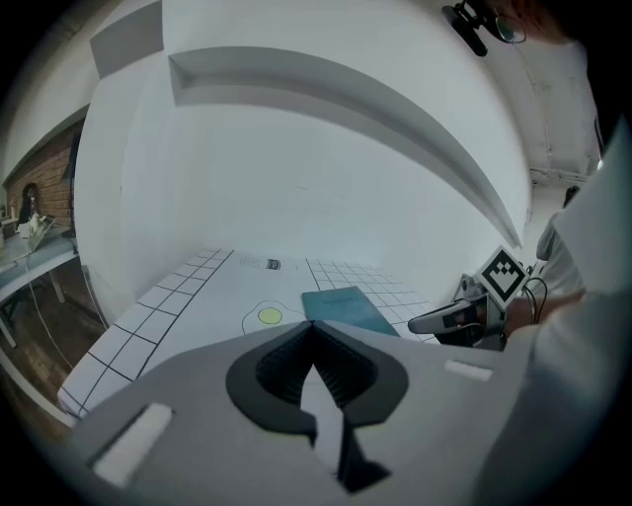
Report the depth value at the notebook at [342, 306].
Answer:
approx. 32.2 cm
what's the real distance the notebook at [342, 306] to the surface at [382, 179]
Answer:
approx. 56.0 cm
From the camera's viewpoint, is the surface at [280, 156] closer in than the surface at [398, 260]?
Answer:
yes
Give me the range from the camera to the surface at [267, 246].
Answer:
approx. 57.2 cm
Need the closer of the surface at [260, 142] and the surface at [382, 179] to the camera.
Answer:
the surface at [260, 142]
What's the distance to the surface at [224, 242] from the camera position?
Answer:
approx. 52.9 cm
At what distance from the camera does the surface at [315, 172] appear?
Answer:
approx. 51.9 cm
